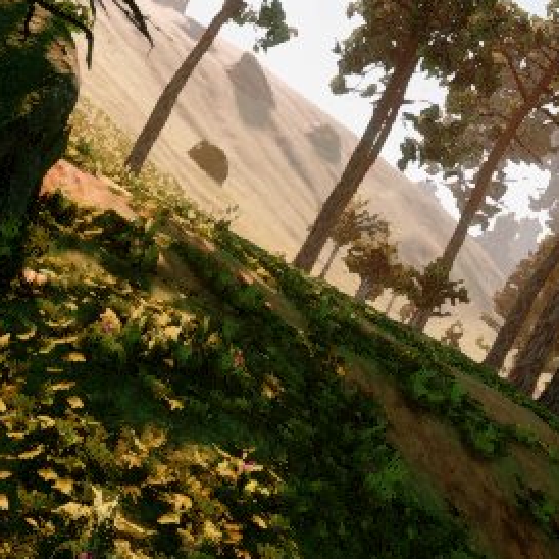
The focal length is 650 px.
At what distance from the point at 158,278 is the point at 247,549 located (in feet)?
12.7

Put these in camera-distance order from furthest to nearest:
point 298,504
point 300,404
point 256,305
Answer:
point 256,305, point 300,404, point 298,504

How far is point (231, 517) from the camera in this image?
5.50m

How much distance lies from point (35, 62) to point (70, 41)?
1.05 meters

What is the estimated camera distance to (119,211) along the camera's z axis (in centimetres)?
950

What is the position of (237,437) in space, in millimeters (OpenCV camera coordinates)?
(-459, 1537, 6503)

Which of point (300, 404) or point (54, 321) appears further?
point (300, 404)

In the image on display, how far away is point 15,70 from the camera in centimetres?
696

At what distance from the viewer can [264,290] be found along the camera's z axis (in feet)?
37.5

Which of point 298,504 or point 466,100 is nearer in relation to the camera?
point 298,504

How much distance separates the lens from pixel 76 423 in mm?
5587

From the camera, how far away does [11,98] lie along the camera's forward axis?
6.70 metres

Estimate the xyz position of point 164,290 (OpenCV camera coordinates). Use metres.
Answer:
(-1.50, 0.14, 8.15)

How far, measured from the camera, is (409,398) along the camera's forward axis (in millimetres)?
11690

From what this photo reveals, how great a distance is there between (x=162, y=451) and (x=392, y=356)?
7658 mm

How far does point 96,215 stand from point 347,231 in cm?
4541

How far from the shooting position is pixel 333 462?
7.23m

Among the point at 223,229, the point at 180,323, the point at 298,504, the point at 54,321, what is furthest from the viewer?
the point at 223,229

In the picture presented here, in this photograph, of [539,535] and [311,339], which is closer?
[311,339]

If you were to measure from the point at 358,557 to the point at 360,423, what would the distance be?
240cm

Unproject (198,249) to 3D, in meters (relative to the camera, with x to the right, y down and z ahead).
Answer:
(-1.36, -0.49, 10.51)

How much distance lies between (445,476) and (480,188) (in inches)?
1418

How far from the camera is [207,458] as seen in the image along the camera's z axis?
19.8ft
